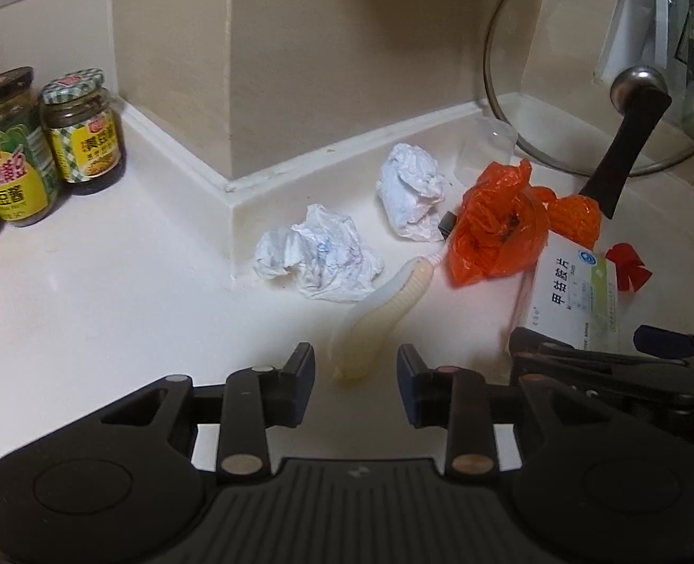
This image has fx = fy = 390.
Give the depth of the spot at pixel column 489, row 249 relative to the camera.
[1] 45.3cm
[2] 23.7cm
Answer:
2
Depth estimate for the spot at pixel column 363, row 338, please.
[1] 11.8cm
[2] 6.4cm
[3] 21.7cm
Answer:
3
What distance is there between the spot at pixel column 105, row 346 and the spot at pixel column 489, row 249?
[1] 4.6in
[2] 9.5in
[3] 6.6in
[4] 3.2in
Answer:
2
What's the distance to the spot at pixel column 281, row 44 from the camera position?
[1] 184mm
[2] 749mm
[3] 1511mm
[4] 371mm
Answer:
1
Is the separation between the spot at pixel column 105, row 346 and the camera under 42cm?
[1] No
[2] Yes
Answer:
2
